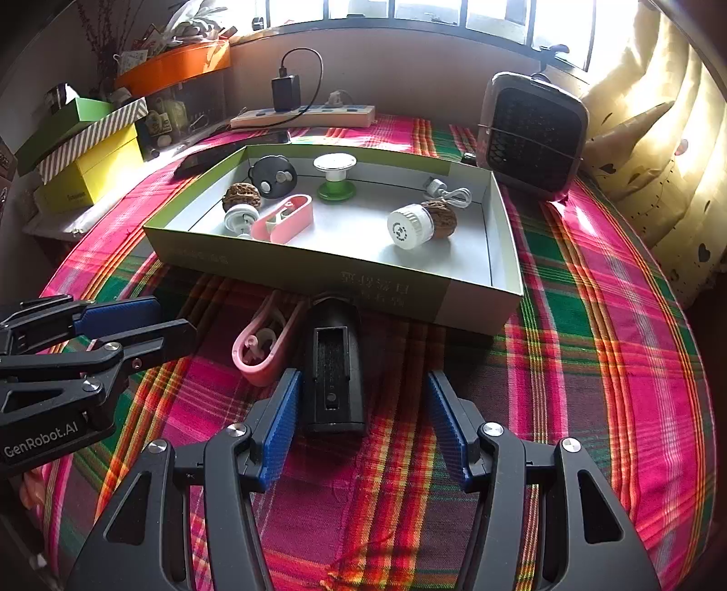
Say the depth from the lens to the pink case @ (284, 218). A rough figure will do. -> The camera is 19 cm from the pink case @ (284, 218).
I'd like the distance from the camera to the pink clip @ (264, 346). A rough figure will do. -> The depth is 13 cm.
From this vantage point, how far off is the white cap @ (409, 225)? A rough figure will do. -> Its depth is about 17 cm.
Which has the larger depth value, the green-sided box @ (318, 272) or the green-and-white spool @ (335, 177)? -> The green-and-white spool, it's more distant.
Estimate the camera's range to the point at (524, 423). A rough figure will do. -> Maybe 11 cm.
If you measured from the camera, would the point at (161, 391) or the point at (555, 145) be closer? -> Looks like the point at (161, 391).
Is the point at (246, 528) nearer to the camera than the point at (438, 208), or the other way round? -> The point at (246, 528) is nearer the lens.
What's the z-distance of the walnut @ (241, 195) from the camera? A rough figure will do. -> It's 19 cm away.
